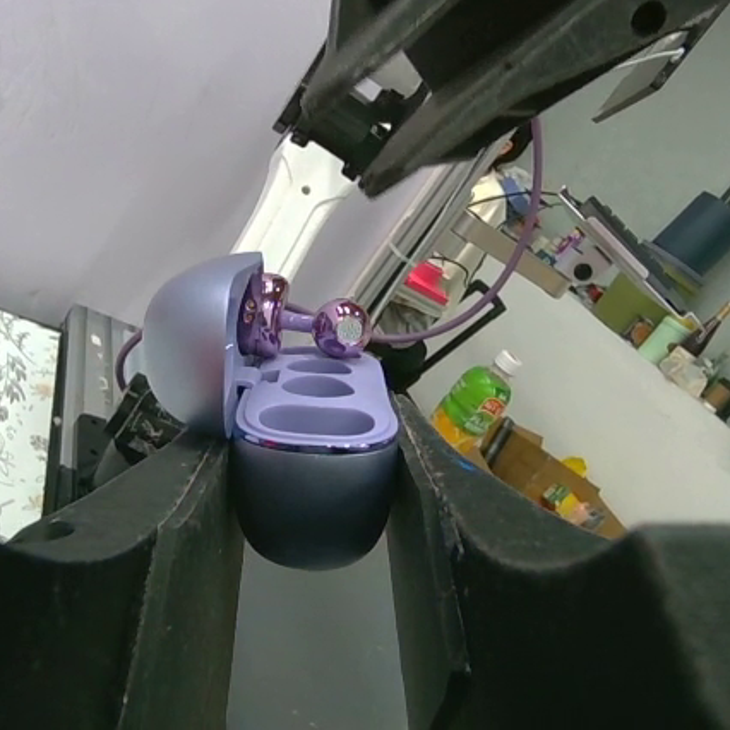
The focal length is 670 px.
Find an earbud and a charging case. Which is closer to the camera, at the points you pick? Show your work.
Earbud: at (338, 328), depth ≈ 14.0 cm
Charging case: at (307, 417), depth ≈ 11.2 cm
Compare the depths: 11.2 < 14.0
Closer: charging case
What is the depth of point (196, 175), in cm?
71.0
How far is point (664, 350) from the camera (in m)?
2.403
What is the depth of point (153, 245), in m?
0.740
